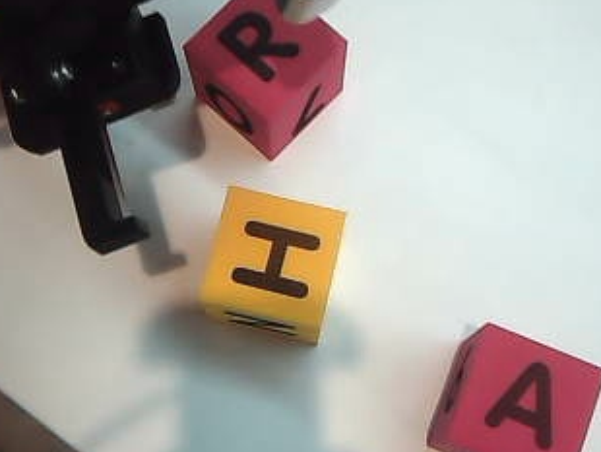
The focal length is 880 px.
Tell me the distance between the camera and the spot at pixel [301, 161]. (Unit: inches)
Roughly 16.5 inches.

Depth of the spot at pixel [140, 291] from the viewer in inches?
Roughly 15.8 inches.

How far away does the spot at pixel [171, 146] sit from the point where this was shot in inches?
Roughly 16.5 inches.

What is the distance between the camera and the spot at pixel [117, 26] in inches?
Roughly 10.7 inches.

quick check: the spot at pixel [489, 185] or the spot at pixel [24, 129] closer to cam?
The spot at pixel [24, 129].

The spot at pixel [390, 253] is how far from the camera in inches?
Roughly 16.1 inches.

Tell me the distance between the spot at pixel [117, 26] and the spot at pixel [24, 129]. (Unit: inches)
Roughly 1.9 inches.

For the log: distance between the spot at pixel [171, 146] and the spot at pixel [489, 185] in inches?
Roughly 6.0 inches.

